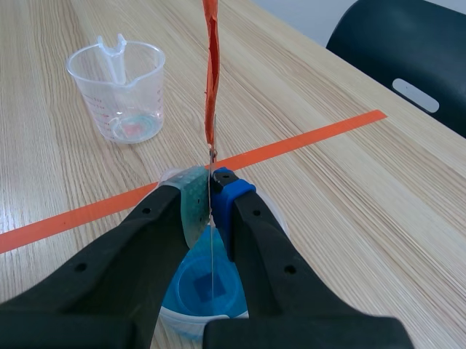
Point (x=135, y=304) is 0.147 m above the table.
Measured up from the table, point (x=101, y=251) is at 0.162 m.
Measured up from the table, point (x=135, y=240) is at 0.159 m.
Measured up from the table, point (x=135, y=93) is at 0.073 m.
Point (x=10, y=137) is 0.000 m above the table.
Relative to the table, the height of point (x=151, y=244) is 0.151 m.
